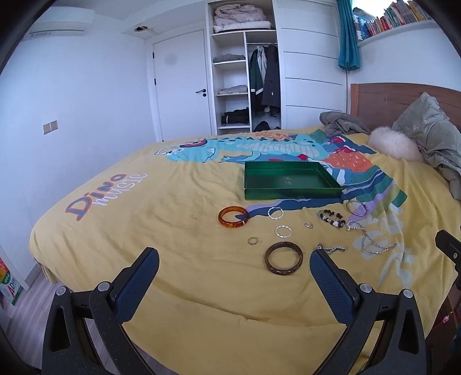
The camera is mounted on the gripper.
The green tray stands 0.04 m high.
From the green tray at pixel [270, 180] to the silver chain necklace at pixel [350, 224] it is 0.31 m.
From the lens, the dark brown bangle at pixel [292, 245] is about 0.34 m away.
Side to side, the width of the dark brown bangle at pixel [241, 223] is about 0.08 m.
